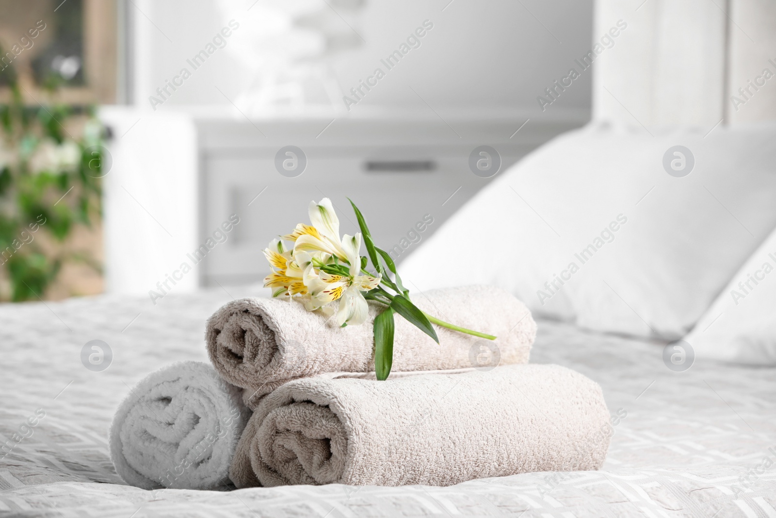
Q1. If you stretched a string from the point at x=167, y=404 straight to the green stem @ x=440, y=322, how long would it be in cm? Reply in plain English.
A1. About 21.7 cm, straight-line.

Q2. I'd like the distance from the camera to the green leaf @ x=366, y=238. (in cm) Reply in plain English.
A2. About 90.7 cm from the camera.

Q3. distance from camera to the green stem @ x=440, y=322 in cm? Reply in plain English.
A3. Estimated at 93.0 cm.

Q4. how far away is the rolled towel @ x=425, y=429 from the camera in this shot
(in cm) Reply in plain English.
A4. 83.0 cm from the camera.

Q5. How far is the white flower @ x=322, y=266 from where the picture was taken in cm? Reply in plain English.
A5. I'd estimate 89.0 cm.

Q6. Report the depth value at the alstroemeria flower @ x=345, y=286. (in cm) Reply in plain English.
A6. Looks like 87.9 cm.

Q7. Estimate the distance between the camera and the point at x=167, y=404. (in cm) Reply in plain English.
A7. It's about 89.3 cm away.

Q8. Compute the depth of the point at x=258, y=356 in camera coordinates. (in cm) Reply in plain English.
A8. About 85.3 cm from the camera.

